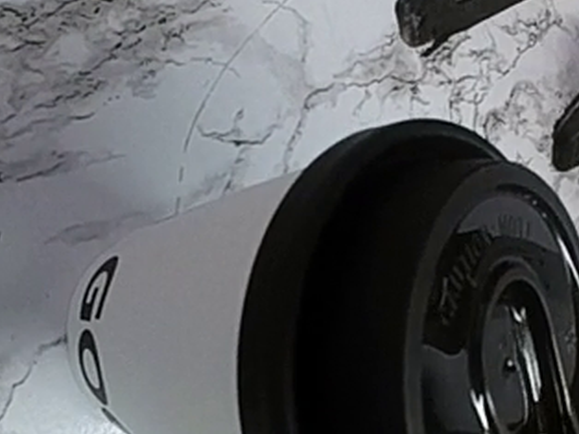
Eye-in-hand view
Query: How long would a straight line from pixel (358, 403) to the cup @ (288, 366) be? Report lengths in inches. Number only.
Result: 0.4
Query: I'd like the distance from the camera to the cup @ (288, 366). Report lengths in inches. Number only.
Result: 3.1
Query: the depth at pixel (155, 58)? Report lengths in inches. Number only.
Result: 7.7
Query: Which is closest to the camera between pixel (153, 163) and pixel (225, 377)?
Result: pixel (225, 377)
Query: Relative to pixel (318, 218), how far back does pixel (137, 174) sit? Report lengths in inches. Number only.
Result: 4.0
Query: Please determine whether pixel (34, 217) is closer to the camera than pixel (358, 403). Write 1 for yes and 0 for no.
Result: 0
Query: how far away is pixel (153, 163) from pixel (318, 218)
Report lengths in inches. Number only.
Result: 4.6
